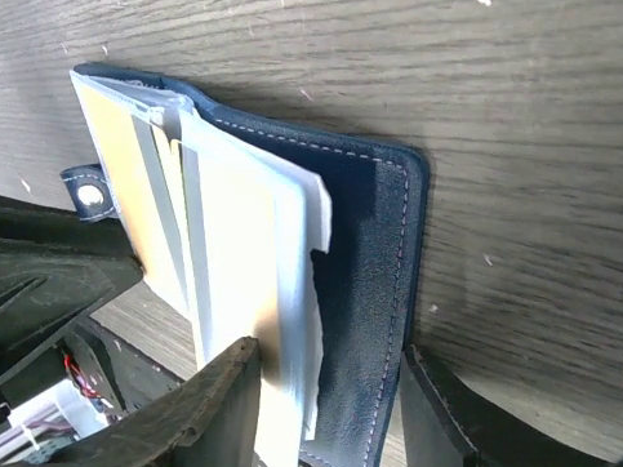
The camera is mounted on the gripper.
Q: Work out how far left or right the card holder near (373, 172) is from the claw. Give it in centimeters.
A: right by 1
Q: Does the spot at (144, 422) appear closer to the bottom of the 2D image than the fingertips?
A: yes
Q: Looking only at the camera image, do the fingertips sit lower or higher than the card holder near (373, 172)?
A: lower
